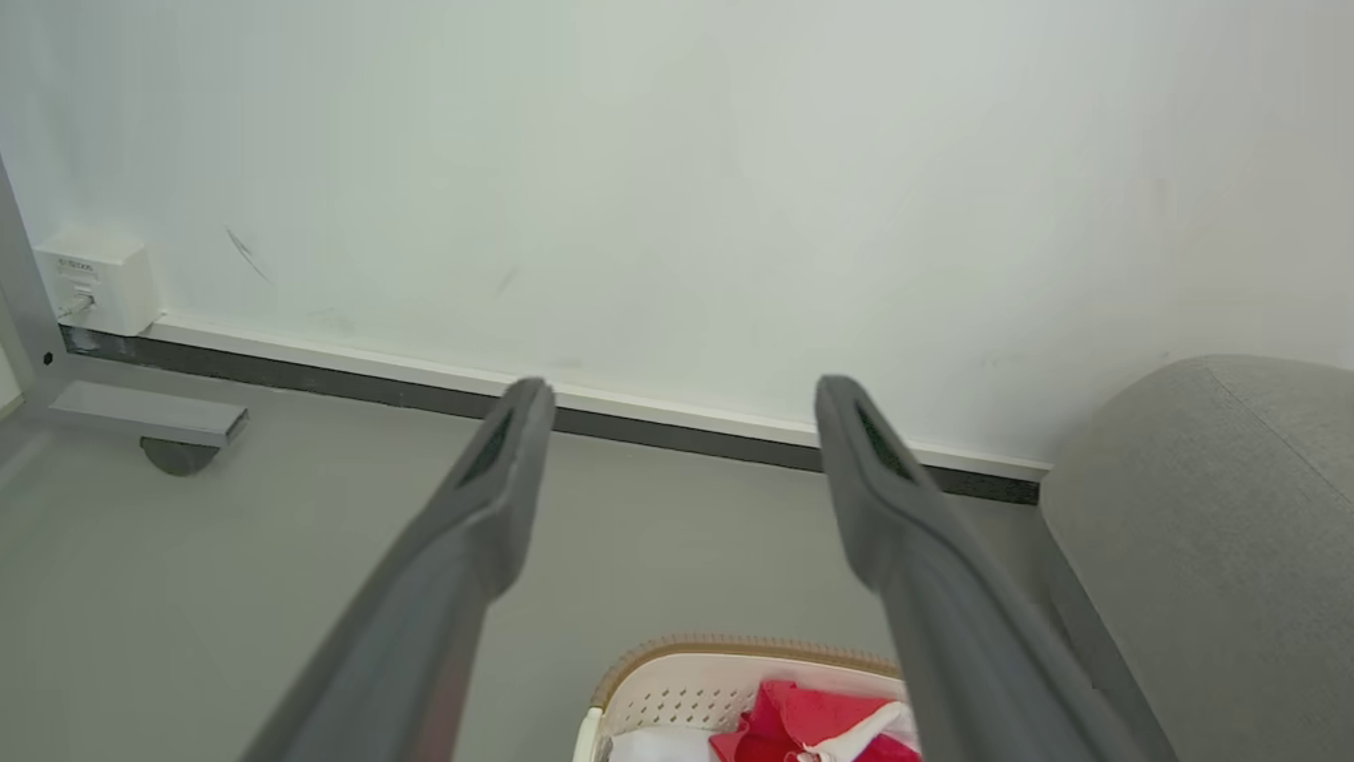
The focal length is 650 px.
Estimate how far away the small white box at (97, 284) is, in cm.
67.7
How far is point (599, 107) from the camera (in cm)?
58.9
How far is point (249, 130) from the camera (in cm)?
60.0
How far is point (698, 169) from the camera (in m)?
0.621
